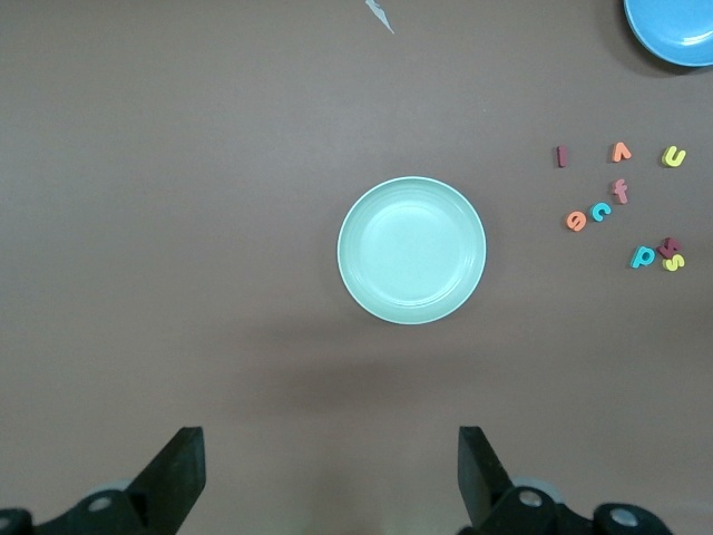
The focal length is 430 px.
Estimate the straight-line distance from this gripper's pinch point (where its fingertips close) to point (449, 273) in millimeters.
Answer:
453

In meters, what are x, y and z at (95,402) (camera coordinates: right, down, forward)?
(-0.389, 0.192, 0.629)

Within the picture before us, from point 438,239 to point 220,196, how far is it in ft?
0.99

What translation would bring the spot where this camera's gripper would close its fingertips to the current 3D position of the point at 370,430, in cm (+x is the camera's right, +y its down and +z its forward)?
(2.6, 17.1, 47.0)

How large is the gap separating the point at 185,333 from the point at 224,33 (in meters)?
0.41

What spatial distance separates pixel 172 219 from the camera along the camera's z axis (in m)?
0.59

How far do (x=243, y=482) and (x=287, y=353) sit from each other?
0.21 m

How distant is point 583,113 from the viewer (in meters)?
0.57

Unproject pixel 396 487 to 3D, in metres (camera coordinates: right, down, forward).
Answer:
(0.054, 0.324, 0.648)

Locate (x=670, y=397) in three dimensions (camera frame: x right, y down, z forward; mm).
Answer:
(454, 183, 626)

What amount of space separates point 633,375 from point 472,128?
0.42 m

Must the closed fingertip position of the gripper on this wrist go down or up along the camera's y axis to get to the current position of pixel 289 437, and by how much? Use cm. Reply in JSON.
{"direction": "down", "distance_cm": 18.2}

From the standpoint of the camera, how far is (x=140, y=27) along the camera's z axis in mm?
555

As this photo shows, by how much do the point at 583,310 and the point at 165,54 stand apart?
66.6 centimetres

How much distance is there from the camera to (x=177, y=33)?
0.56m

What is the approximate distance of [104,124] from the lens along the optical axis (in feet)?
1.88

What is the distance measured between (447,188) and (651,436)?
1.577 feet

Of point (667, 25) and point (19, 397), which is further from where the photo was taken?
point (19, 397)

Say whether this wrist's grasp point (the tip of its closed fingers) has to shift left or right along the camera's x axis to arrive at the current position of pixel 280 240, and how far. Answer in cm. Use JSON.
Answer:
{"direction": "left", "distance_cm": 10.0}

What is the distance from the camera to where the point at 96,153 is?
22.76 inches

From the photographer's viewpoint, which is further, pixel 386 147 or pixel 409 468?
pixel 409 468

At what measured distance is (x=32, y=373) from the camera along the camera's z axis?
0.62 meters

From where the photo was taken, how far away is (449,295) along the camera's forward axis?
1.938ft

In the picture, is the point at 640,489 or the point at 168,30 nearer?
the point at 168,30

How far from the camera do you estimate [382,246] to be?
0.59 metres
